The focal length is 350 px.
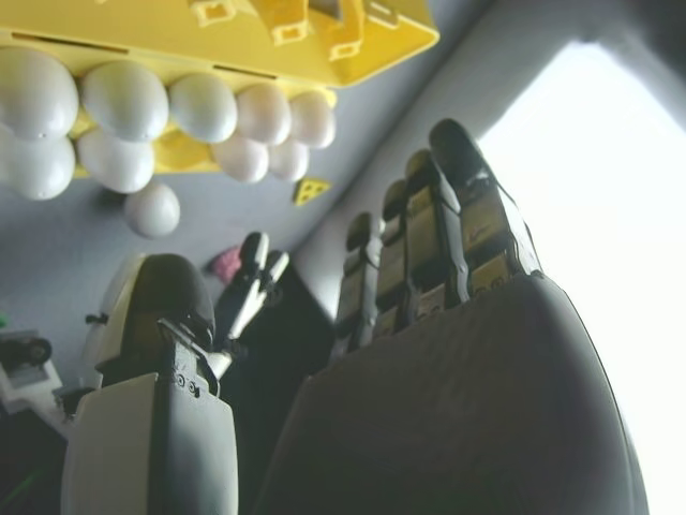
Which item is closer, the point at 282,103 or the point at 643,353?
the point at 282,103

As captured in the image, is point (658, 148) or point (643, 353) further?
point (643, 353)

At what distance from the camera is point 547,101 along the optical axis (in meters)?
0.30

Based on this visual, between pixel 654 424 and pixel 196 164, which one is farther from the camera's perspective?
pixel 654 424

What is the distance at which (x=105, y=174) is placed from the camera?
195mm

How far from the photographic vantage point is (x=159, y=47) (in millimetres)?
170

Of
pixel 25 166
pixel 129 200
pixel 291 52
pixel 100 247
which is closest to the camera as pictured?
pixel 25 166

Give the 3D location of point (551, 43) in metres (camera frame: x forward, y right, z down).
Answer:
(0.283, 0.154, -0.184)

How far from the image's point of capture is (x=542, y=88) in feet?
0.98

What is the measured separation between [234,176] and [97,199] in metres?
0.11

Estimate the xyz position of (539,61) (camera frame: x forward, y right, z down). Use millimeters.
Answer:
(292, 149, -174)

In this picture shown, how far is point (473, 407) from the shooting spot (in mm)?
60

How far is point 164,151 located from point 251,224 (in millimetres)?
191

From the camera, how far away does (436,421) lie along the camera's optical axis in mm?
63

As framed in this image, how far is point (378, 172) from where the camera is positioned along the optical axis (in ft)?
1.46

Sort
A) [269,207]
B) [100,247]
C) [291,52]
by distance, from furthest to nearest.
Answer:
[269,207] > [100,247] > [291,52]

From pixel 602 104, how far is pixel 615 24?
55mm

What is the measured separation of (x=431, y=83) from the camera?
368 millimetres

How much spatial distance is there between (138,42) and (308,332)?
1.749 ft

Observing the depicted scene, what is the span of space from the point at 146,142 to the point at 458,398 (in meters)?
0.20

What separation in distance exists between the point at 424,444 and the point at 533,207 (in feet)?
1.15

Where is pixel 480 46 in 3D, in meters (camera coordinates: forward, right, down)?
(0.325, 0.110, -0.207)

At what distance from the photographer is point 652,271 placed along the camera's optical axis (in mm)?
314
